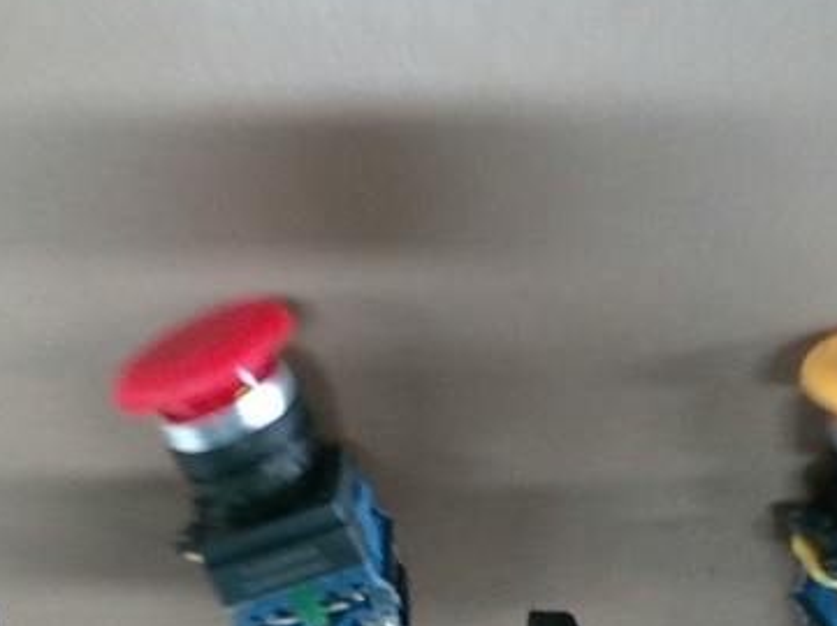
Question: Reading the image from its top edge downward, does the blue terminal block at 290,541 come after the small red-capped push button at 182,379?
Answer: Yes

Question: Turn the image a quarter turn anticlockwise: which of the small red-capped push button at 182,379 or the blue terminal block at 290,541 is then nearer the left-hand edge?
Answer: The small red-capped push button

Question: If the small red-capped push button at 182,379 were dragged vertically to the bottom of the photo, would the bottom-left quarter contain it?
Answer: Yes

Question: Would turning the camera to the left make the blue terminal block at 290,541 drift toward the edge of the frame?
Answer: No

Question: Which side border of the image, right or left, has more space between it and the blue terminal block at 290,541?
Answer: Right

